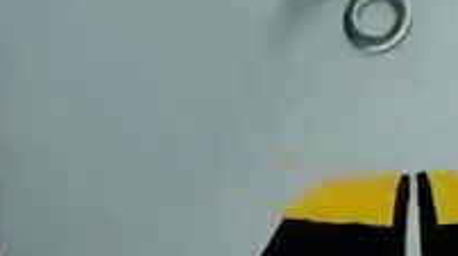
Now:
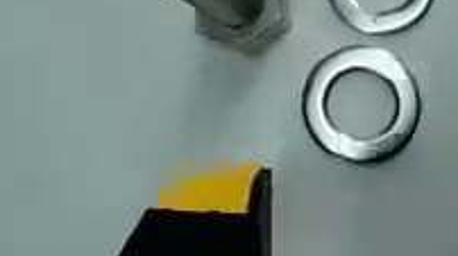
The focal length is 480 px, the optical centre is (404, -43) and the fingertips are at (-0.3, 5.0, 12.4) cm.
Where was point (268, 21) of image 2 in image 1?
out of view
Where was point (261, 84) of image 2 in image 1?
[322, 6]
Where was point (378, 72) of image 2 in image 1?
[390, 0]
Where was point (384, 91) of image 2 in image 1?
[392, 11]
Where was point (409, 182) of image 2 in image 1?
[399, 65]
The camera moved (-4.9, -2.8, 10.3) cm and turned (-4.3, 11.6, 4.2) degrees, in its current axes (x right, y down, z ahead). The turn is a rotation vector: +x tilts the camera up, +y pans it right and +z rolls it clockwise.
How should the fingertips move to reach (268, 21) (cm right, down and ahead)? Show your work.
In image 1: out of view, so can't triangulate
Estimated depth ≈ 14.2 cm
Right of the camera ≈ -4.2 cm
Down from the camera ≈ 2.0 cm
From the fingertips = (right, down, depth) - fingertips = (-4.2, 2.0, 14.2) - (-0.3, 5.0, 12.4) = (-3.9, -3.0, 1.8) cm
Would closing now pinch that exact spot? no
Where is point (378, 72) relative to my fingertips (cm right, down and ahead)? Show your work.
In image 1: (390, 0)
Lens distortion: small
Corrected for the turn = (390, 0) rotated by (4.3, -11.6, -4.2) degrees = (293, -31)
Shift in y = -31 - 72 = -103 px
Pixels from centre = -31 - (-43) = 12 px
Depth = (focal length * move down - pixels from centre * move ahead) / shift = (480 * (-2.8) - 12 * 10.3) / (-103) = (-1344 - 123.6) / (-103) = -1467.6 / (-103) = 14.2 cm
Right of the camera = (x - centre x) * depth / focal length = (378 - 404) * 14.2 / 480 = -0.8 cm
Down from the camera = (y - centre y) * depth / focal length = (72 - (-43)) * 14.2 / 480 = 3.4 cm
From the fingertips = (right, down, depth) - fingertips = (-0.8, 3.4, 14.2) - (-0.3, 5.0, 12.4) = (-0.5, -1.6, 1.8) cm
Would closing now pinch that exact spot? no
